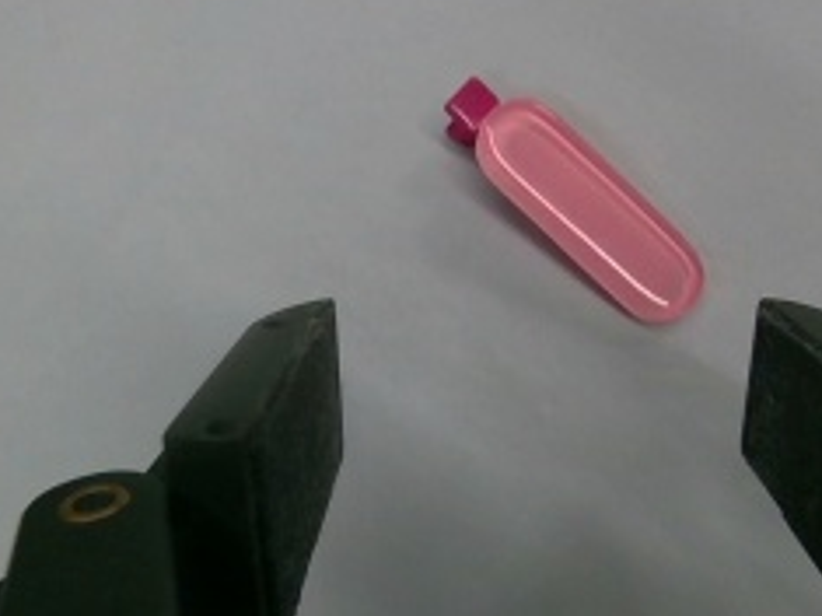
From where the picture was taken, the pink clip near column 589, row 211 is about 12.9 cm away.
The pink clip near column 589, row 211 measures 1.5 cm across.
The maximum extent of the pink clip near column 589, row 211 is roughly 5.4 cm.
